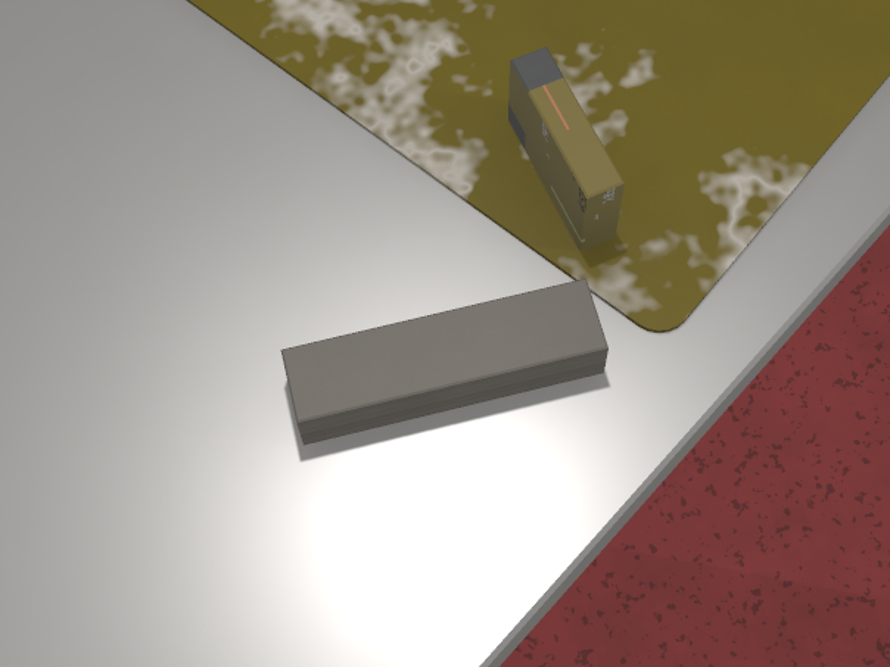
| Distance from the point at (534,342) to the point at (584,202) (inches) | 2 in |
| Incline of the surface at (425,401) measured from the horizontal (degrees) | 90° |
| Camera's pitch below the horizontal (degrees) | 66° |
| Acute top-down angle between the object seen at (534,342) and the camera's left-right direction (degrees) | 14° |
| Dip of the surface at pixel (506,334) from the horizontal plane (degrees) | 0° |
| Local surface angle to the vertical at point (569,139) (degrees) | 90° |
